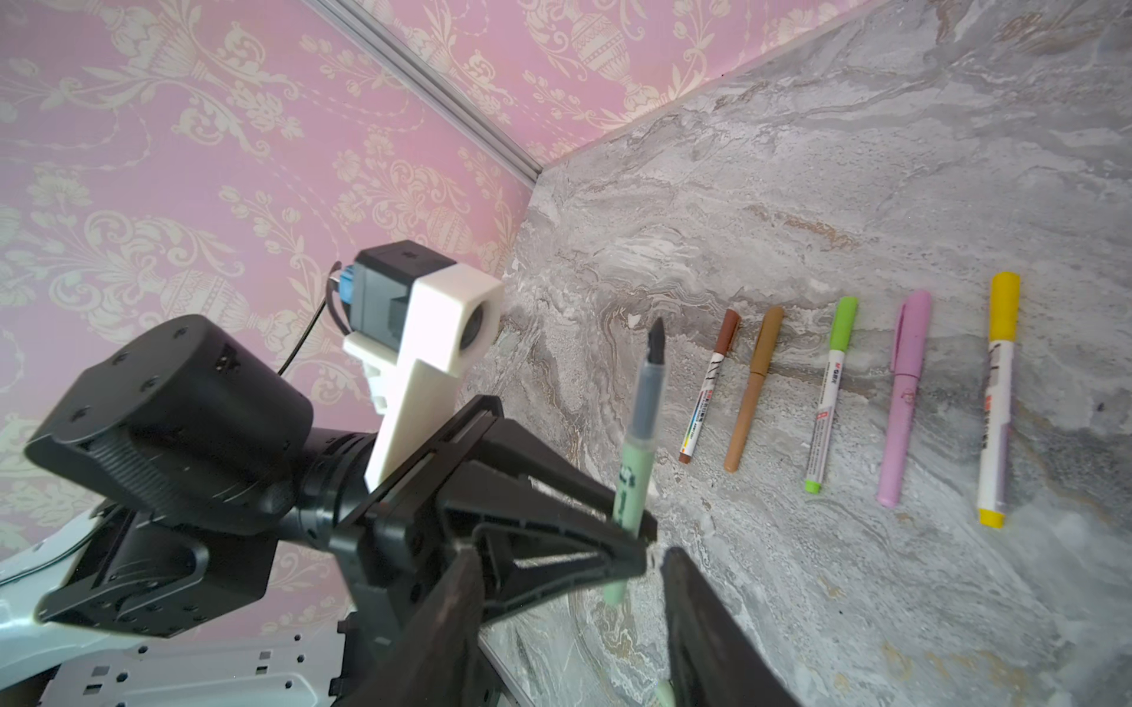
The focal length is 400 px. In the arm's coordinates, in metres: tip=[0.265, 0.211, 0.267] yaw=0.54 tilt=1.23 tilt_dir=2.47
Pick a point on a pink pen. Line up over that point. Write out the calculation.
Pink pen: at (904, 398)
Going straight down, the gripper lands at: (860, 611)
Error right in the picture ≈ 0.070 m
Error up in the picture ≈ 0.106 m
Picture right, in the arm's axes = (cos(yaw), sin(yaw)) = (cos(0.54), sin(0.54)) = (0.858, 0.514)
Picture up, in the arm's axes = (-sin(yaw), cos(yaw)) = (-0.514, 0.858)
Move = error right * picture right + error up * picture up = 0.070 * (0.858, 0.514) + 0.106 * (-0.514, 0.858) = (0.006, 0.127) m
New position = tip + move = (0.265, 0.211) + (0.006, 0.127) = (0.271, 0.338) m
Length of the move = sqrt(0.006^2 + 0.127^2) = 0.127 m
Lined up before the move (within 0.02 m)? 0.127 >= 0.02, so no
